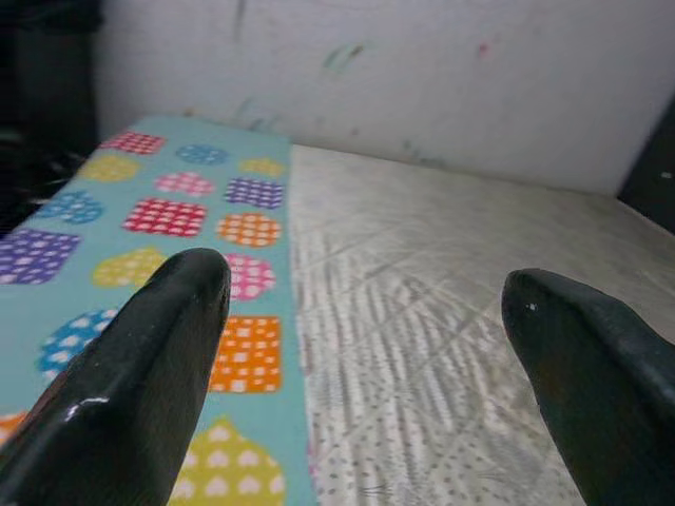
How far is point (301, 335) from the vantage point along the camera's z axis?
0.608 m

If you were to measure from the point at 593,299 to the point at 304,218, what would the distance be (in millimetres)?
848

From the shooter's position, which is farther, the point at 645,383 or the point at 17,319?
the point at 17,319

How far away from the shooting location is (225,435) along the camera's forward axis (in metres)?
0.453

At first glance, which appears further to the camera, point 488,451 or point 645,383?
point 488,451

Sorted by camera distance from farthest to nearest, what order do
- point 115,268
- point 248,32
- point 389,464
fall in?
point 248,32, point 115,268, point 389,464

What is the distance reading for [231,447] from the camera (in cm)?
44.4

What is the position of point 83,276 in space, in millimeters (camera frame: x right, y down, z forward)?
(-370, 37, 615)

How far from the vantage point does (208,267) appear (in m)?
0.089

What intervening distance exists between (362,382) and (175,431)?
0.510 meters

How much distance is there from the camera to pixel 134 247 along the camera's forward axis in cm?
70.0

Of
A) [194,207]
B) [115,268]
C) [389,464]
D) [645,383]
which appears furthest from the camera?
[194,207]

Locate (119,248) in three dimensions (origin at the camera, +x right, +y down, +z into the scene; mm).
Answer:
(-356, -5, 689)

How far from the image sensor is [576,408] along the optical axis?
7.4cm

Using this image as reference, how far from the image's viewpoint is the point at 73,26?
89.2 cm

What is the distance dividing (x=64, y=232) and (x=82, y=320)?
8.79 inches

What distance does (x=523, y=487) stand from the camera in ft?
1.567

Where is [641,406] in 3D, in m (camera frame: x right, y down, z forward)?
(0.042, 0.022, 0.060)

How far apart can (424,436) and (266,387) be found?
0.197 metres

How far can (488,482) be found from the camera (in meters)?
0.474

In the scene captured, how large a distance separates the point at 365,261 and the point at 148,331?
0.757m

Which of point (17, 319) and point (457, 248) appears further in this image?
point (457, 248)

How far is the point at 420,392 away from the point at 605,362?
52.9 cm
